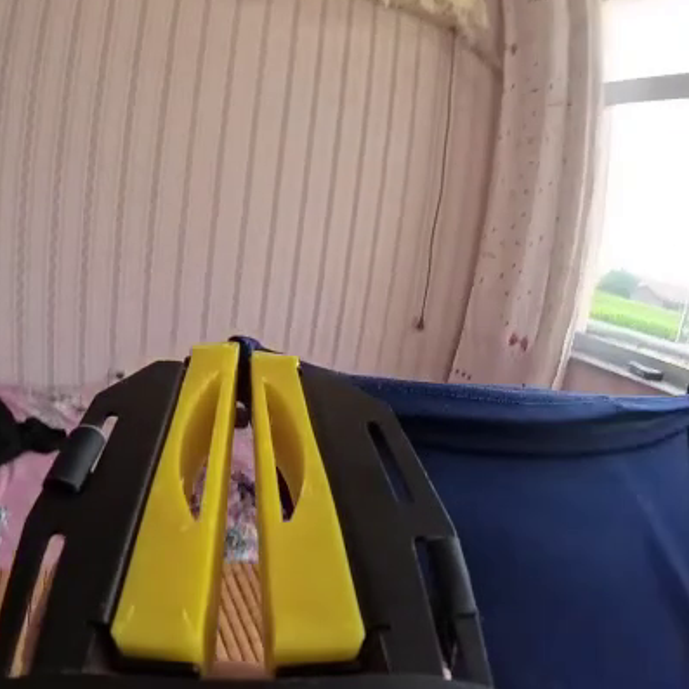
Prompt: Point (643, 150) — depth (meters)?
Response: 1.964 m

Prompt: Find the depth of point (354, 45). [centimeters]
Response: 184.9 cm

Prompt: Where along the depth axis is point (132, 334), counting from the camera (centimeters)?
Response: 174.7 cm

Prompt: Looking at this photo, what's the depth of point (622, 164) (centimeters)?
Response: 205.4 cm

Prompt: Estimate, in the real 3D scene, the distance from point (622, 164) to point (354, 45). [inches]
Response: 52.6 in

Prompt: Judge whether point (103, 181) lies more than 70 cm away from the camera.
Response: Yes

